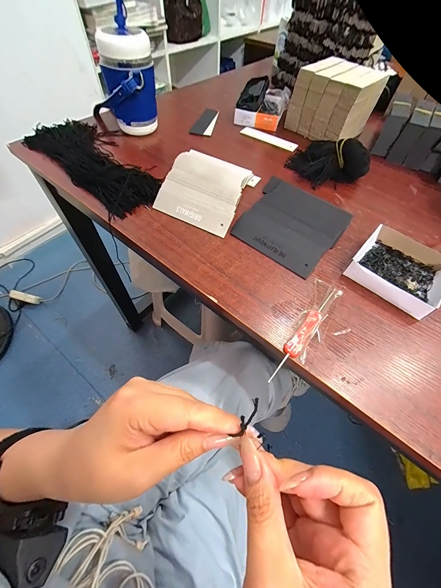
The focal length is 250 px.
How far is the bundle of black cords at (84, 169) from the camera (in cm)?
43.0
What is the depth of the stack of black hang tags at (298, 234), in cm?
36.7
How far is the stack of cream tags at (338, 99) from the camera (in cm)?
52.5
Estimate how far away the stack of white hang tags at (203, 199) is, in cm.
40.0
